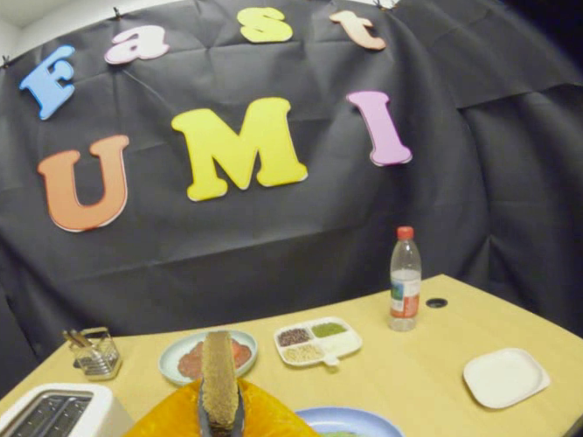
Pixel x=350, y=218 and the blue plate @ x=378, y=429 differ in depth, and the closer of them is the blue plate @ x=378, y=429.
The range from the camera to pixel x=203, y=281 is 0.752 m.
Between the orange sheet @ x=172, y=429 and the plastic bottle @ x=405, y=280, the object deeper in the scene is the plastic bottle.
The distance from the camera to pixel x=45, y=389 comes out to 0.148 m.
Depth-wise, pixel x=343, y=66 exceeds pixel x=135, y=190 by 0.156 m.
